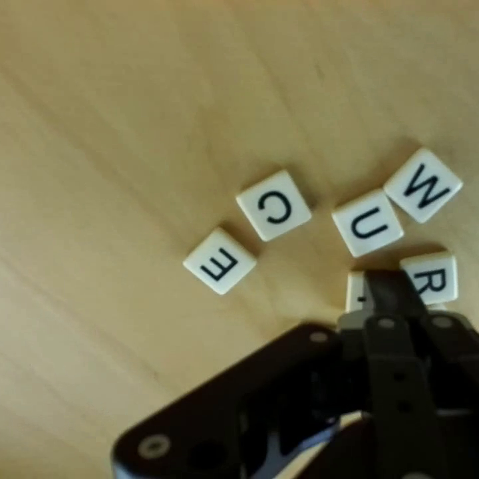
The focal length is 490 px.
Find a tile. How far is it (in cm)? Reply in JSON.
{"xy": [273, 203], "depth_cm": 15.6}
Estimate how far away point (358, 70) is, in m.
0.14
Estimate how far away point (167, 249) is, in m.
0.17
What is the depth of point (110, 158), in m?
0.15
